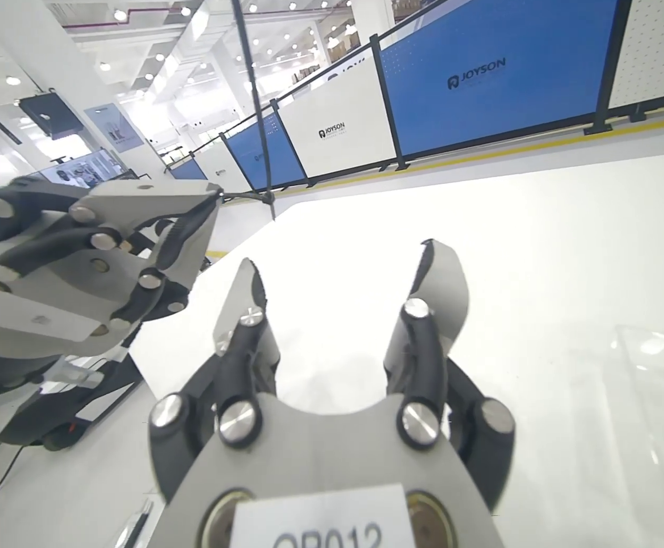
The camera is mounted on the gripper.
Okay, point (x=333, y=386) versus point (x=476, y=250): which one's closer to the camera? point (x=333, y=386)
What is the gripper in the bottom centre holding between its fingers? Nothing
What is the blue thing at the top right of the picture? It is a blue partition panel with a JOYSON logo on it.
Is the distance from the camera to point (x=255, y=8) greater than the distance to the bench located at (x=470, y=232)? yes
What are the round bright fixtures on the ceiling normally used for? Lighting the room
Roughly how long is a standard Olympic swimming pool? 50 metres
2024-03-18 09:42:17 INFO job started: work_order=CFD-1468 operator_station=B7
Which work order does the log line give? The work order is CFD-1468.
